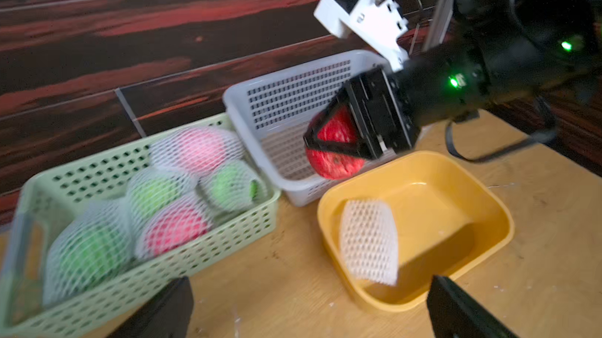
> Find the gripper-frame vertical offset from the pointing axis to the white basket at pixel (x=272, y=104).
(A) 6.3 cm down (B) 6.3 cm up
A
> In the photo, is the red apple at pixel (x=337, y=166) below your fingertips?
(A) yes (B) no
B
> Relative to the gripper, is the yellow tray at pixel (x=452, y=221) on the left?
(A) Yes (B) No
B
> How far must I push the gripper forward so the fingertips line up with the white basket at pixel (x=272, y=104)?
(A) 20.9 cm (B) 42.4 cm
B
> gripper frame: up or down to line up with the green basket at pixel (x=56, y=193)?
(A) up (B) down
B
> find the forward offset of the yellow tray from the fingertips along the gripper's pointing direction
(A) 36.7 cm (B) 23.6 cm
B
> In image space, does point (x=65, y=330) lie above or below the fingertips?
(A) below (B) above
A
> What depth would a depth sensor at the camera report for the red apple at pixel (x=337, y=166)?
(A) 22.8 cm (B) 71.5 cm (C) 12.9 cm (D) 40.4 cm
A
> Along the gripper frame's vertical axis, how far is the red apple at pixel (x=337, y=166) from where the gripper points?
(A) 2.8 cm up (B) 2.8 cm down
B
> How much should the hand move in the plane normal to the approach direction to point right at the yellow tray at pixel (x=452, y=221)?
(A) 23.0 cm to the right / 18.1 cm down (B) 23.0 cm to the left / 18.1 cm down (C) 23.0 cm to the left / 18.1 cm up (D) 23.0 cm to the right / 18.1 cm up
A
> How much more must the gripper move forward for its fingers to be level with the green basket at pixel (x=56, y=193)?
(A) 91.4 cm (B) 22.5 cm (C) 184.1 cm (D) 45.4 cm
B
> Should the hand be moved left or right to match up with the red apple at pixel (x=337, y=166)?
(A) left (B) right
B
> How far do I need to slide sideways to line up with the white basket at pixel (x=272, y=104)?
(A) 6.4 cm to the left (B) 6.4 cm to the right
A
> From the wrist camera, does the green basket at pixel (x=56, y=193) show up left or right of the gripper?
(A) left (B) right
A
